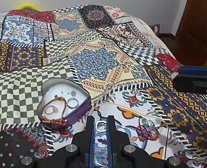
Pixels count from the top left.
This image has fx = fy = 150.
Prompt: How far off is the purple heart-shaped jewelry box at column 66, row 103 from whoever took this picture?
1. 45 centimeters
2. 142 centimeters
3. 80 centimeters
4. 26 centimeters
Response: 4

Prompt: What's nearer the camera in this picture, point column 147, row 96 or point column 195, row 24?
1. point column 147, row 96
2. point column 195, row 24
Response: 1

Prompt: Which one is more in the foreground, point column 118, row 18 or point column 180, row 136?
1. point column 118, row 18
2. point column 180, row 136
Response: 2

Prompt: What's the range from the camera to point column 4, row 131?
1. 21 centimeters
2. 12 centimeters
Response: 1

